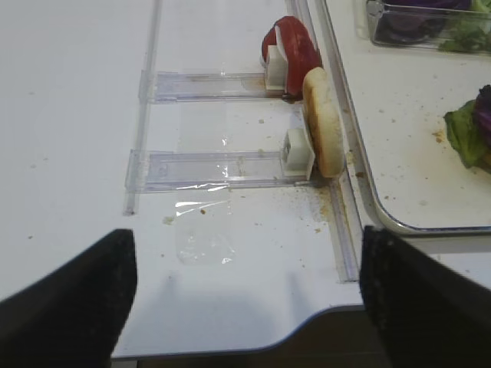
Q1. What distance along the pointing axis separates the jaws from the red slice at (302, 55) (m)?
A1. 0.245 m

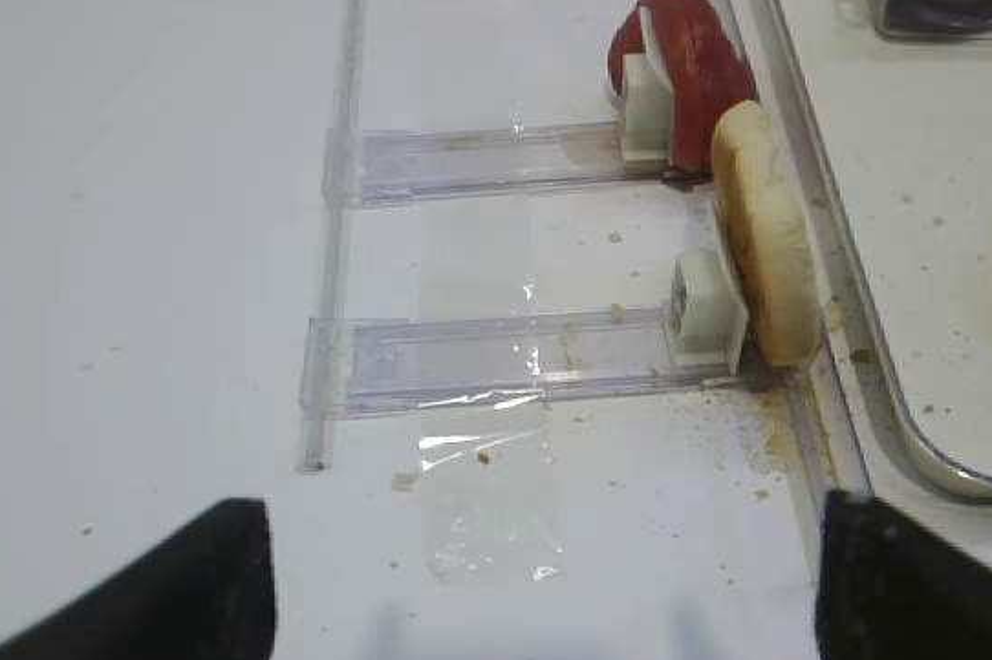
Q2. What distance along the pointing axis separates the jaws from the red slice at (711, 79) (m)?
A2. 0.242 m

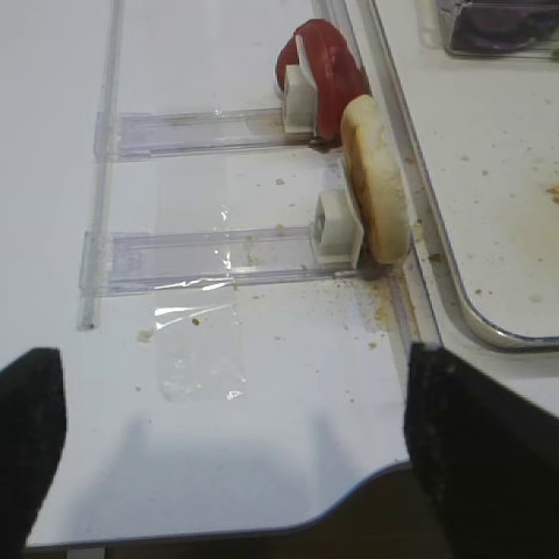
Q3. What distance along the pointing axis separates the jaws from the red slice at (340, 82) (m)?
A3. 0.242 m

